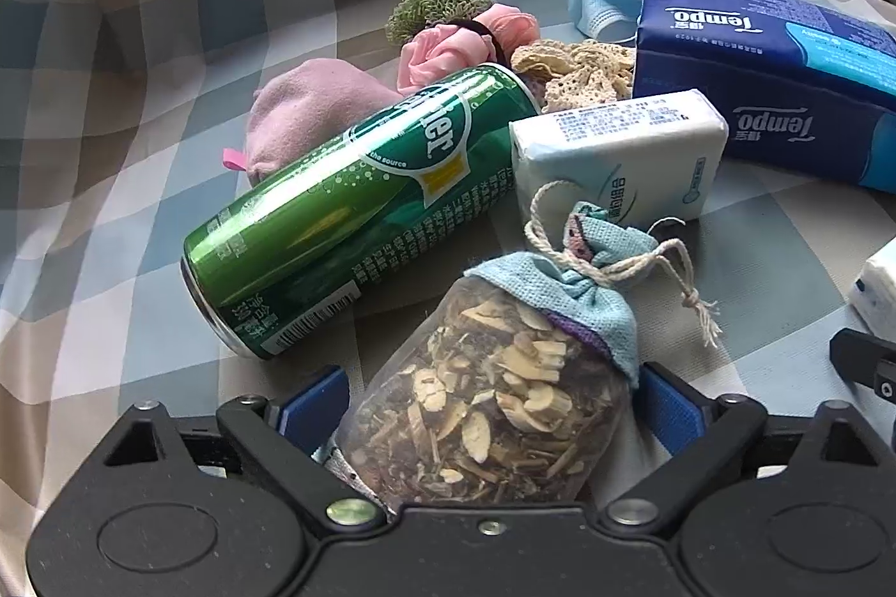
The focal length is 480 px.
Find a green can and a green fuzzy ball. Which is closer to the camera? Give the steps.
Green can: pixel (356, 209), depth: about 14.8 cm
Green fuzzy ball: pixel (436, 4), depth: about 23.0 cm
Comparison: 14.8 < 23.0
Closer to the camera: green can
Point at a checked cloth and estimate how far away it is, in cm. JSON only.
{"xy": [139, 202], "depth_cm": 24.2}
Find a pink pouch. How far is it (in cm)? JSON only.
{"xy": [305, 112], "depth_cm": 18.1}
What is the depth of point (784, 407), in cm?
13.6
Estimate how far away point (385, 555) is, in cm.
5.1
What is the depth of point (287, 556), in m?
0.048
